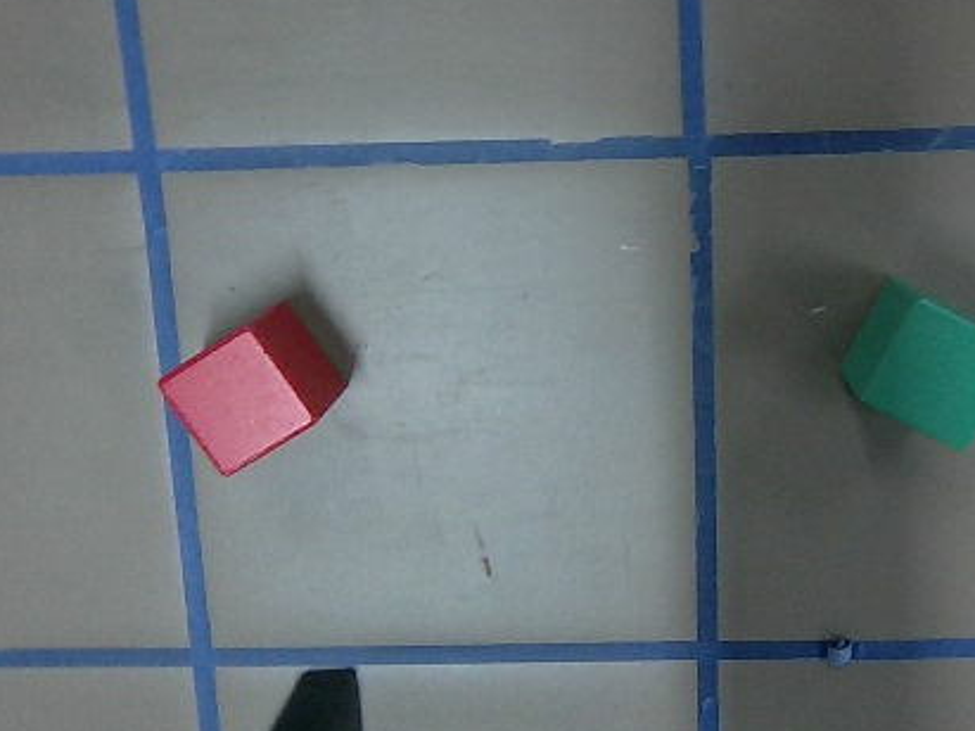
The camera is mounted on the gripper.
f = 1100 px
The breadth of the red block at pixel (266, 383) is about 2.6 in.
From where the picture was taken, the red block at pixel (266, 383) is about 17.5 in away.
